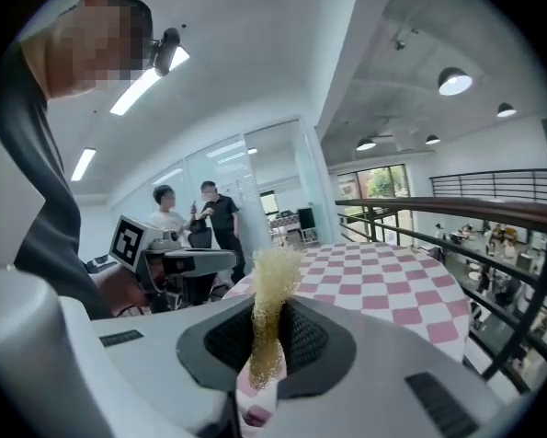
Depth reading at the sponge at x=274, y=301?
0.08 m
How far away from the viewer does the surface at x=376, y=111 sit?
2.40 m
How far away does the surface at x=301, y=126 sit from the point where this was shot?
1.82 m
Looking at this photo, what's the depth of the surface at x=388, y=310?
0.28 m
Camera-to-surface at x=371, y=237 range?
1.21 m
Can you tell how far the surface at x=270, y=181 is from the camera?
4.31 m
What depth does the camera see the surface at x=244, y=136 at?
1.88 m
